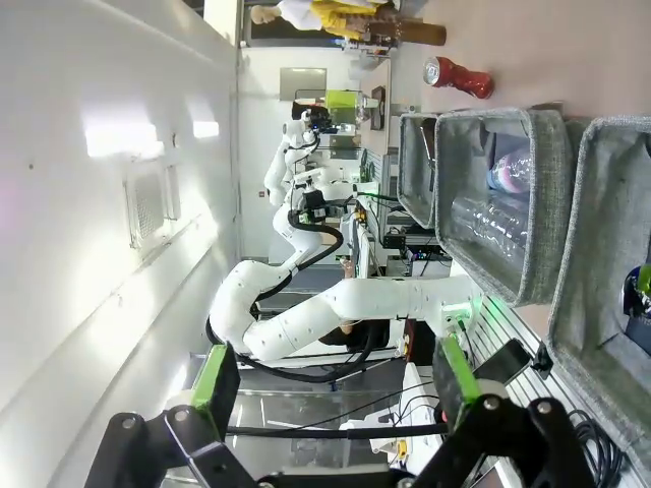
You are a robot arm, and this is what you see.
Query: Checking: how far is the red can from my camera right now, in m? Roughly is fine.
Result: 0.5
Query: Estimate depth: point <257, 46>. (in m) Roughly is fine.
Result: 5.3
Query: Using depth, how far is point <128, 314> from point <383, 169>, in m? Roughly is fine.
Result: 2.1
